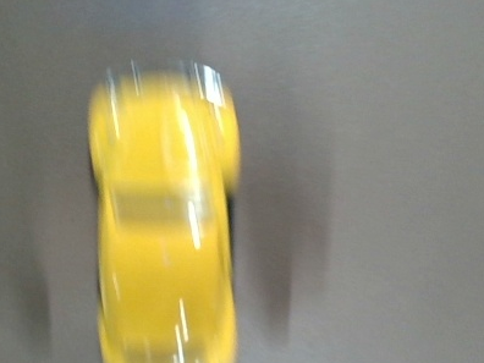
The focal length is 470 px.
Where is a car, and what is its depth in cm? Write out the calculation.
Pixel: (163, 125)
Endpoints: (99, 240), (230, 240)
Span in pixels = 230 - 99 = 131 px
True span ≈ 3.6 cm
Distance from the camera = focal length · true span / span in pixels = 470 · 3.6 / 131 = 12.9 cm
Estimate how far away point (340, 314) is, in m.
0.174
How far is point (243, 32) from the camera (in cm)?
15.6
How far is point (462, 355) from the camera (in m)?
0.181
